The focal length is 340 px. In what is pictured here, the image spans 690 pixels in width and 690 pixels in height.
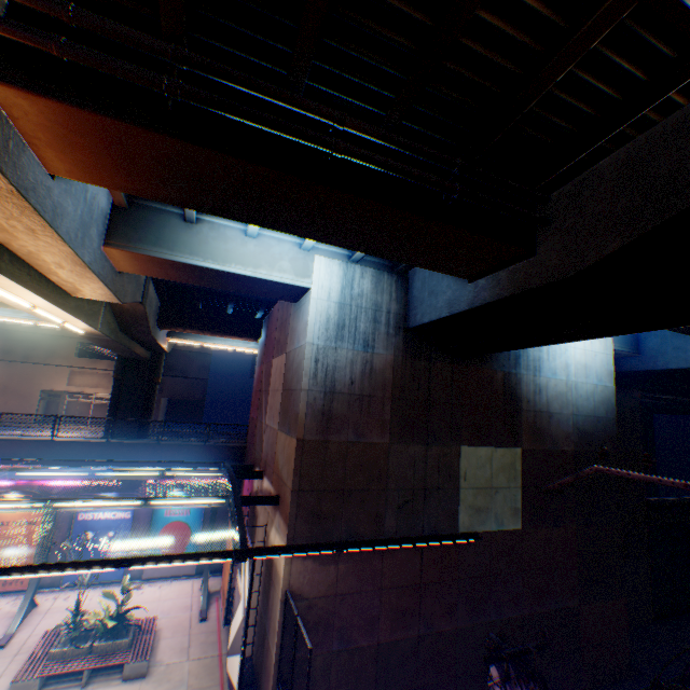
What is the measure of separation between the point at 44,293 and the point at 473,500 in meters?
15.3

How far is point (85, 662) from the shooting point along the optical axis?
12.1m

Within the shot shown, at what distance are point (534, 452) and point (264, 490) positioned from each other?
36.5ft

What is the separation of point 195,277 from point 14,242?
4.48m

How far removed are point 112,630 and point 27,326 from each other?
33870 mm

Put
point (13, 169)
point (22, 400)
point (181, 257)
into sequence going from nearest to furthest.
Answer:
point (13, 169) → point (181, 257) → point (22, 400)

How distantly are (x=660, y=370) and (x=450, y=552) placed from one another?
14020 millimetres

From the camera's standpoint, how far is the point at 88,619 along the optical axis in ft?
41.5

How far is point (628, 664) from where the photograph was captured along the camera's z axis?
47.6 ft

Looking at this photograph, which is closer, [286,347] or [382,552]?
[382,552]

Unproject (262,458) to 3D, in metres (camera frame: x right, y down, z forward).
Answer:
(-3.72, 5.14, 15.58)

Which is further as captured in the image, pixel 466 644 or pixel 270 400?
pixel 270 400

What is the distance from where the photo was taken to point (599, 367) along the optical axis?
1627 cm

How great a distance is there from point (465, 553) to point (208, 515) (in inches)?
577

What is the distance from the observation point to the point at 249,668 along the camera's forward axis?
11508 millimetres

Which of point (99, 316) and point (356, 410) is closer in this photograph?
point (356, 410)

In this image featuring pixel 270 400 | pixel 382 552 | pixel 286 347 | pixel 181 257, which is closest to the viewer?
pixel 181 257

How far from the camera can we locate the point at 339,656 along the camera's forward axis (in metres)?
10.2

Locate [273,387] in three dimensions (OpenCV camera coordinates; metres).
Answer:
(-3.22, 1.91, 15.49)

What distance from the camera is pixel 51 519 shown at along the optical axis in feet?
52.9

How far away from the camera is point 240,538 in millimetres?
8578

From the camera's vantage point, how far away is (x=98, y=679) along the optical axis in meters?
12.1

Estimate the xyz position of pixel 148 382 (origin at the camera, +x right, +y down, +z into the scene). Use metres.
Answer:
(-15.97, 3.02, 28.00)
